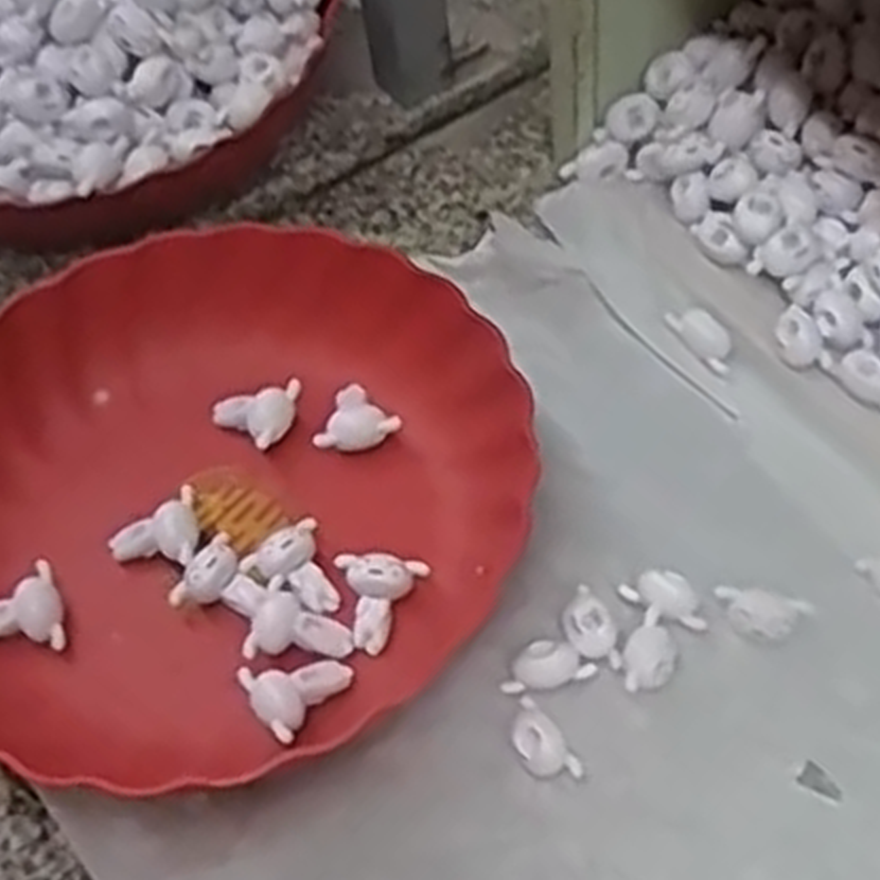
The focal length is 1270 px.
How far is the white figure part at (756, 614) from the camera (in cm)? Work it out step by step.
Edge pixels: (714, 592), (807, 619)
Physical span: about 3.5 cm
Apparent span = sqrt((807 - 714)^2 + (619 - 592)^2) = 97 px
Distance from the camera = focal length * physical span / apparent span = 1270 * 3.5 / 97 = 45.8 cm
